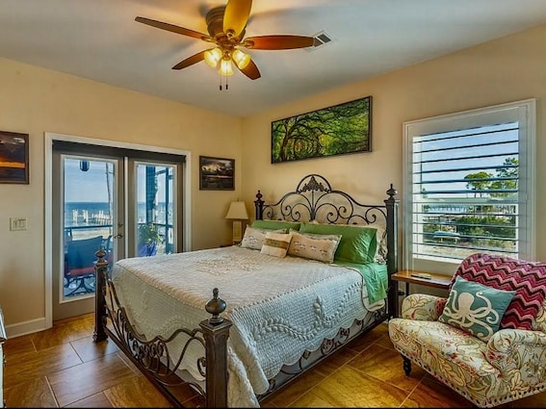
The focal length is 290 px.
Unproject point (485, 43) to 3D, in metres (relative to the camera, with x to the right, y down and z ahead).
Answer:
(1.85, -1.40, 2.61)

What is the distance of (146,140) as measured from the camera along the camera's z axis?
12.2 feet

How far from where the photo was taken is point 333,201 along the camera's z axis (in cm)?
371

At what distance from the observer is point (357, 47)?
8.72 ft

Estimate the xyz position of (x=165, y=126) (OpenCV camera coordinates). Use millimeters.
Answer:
(-1461, -1054, 3883)

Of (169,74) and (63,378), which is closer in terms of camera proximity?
(63,378)

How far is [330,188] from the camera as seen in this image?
3.71m

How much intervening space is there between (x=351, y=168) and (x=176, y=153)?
2350mm

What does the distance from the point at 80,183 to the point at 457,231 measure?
403 centimetres

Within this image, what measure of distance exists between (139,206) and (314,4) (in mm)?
3046

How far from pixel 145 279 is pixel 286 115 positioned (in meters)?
2.96

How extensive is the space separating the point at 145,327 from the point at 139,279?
1.24 feet

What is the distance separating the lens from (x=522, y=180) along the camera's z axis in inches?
95.0

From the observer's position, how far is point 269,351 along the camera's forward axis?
1697 mm

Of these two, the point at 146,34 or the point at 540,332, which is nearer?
the point at 540,332

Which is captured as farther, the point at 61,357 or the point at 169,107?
the point at 169,107

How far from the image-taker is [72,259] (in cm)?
332

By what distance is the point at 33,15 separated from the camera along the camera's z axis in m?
2.07

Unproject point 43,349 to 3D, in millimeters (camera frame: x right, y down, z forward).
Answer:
(-2035, 1290, 2508)

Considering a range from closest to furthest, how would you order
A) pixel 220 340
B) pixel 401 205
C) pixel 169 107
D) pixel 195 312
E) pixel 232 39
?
pixel 220 340
pixel 195 312
pixel 232 39
pixel 401 205
pixel 169 107

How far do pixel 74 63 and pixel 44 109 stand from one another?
597 millimetres

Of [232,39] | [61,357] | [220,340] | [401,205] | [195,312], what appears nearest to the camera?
[220,340]

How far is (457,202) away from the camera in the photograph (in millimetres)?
2734
